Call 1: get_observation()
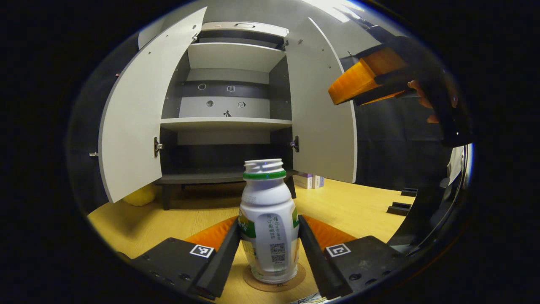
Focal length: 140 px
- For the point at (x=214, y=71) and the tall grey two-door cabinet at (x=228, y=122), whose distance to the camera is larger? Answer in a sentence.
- Out of the point at (x=214, y=71) and the tall grey two-door cabinet at (x=228, y=122), the one further from the camera is the point at (x=214, y=71).
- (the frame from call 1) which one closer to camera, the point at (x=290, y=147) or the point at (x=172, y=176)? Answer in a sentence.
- Between the point at (x=290, y=147) and the point at (x=172, y=176), the one closer to the camera is the point at (x=172, y=176).
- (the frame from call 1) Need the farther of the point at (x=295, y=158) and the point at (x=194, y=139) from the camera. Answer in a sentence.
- Of the point at (x=295, y=158) and the point at (x=194, y=139), the one sitting further away is the point at (x=194, y=139).
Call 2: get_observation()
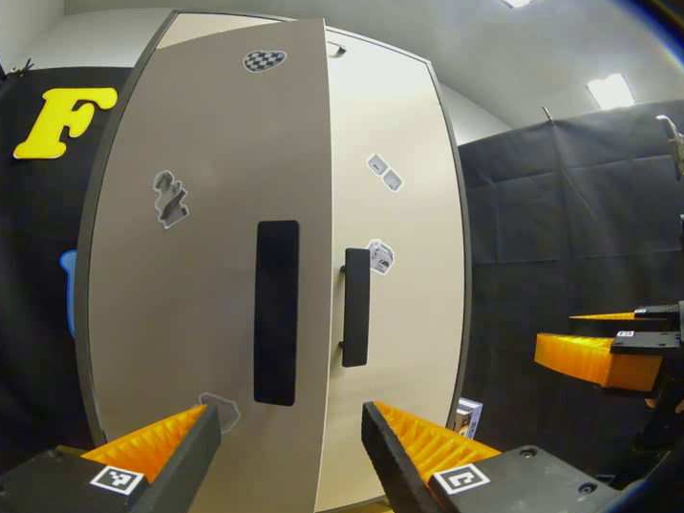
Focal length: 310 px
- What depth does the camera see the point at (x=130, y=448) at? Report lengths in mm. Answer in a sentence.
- The point at (x=130, y=448) appears at a camera distance of 75 millimetres.
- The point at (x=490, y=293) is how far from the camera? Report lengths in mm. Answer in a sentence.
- The picture puts the point at (x=490, y=293) at a depth of 1202 millimetres.
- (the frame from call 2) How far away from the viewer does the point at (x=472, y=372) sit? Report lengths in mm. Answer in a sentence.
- The camera sees the point at (x=472, y=372) at a depth of 1186 millimetres.
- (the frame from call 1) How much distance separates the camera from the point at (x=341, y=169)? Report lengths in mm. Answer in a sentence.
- Along the camera's viewing axis, the point at (x=341, y=169) is 292 millimetres out.
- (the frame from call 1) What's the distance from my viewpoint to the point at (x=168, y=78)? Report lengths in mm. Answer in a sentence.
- Seen from the camera, the point at (x=168, y=78) lies at a depth of 291 millimetres.
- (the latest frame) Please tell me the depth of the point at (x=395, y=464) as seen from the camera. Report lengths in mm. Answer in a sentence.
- The camera is separated from the point at (x=395, y=464) by 87 millimetres.
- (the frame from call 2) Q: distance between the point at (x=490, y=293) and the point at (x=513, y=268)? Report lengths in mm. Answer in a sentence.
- The distance of the point at (x=490, y=293) from the point at (x=513, y=268) is about 158 millimetres.
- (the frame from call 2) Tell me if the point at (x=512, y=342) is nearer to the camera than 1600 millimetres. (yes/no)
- Yes
